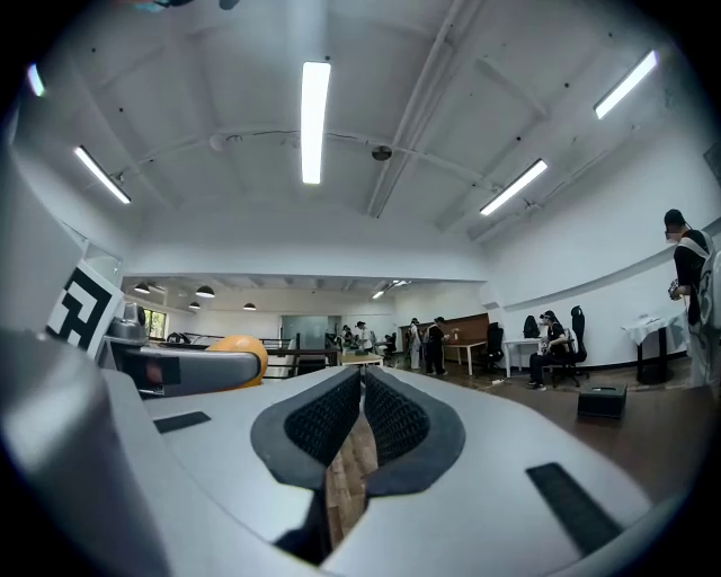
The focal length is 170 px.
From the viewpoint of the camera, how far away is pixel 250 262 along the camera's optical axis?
2.65 metres

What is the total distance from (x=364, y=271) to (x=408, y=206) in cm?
166.6

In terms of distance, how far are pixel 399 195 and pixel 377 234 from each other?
0.87 metres

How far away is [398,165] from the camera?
88.33 inches

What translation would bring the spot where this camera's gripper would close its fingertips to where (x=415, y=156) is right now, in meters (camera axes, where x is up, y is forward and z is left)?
(1.878, 1.945, -0.782)

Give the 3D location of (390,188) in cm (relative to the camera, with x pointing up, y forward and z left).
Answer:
(158.6, 262.2, -49.2)

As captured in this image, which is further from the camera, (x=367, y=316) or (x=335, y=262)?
(x=367, y=316)

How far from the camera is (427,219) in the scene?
3685 mm

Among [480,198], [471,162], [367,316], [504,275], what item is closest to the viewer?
[471,162]

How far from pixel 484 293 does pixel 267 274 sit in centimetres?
487.1

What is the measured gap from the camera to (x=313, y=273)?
2.85 metres

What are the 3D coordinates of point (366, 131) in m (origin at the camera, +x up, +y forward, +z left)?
(2.016, 1.817, -0.076)

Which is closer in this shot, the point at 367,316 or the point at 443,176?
the point at 443,176

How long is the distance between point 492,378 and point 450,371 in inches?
51.28

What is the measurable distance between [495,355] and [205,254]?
20.979 ft

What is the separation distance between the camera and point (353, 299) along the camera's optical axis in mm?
6635

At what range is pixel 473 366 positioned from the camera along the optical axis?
13.176 feet

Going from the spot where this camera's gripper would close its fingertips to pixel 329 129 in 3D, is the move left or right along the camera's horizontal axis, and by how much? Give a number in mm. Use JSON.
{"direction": "left", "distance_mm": 402}

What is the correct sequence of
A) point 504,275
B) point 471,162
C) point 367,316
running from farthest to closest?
point 367,316 → point 504,275 → point 471,162

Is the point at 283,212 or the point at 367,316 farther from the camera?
the point at 367,316

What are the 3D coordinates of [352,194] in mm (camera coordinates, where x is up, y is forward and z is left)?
(1670, 2983, 166)

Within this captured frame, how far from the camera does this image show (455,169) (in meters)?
2.15

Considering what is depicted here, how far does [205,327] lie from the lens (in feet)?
16.92

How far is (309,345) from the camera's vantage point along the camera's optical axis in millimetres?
5905

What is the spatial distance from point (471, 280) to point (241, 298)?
7.54 m

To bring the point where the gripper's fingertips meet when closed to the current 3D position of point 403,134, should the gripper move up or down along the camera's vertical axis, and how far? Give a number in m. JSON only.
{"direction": "up", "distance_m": 2.064}

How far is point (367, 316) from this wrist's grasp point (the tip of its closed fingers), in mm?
6588
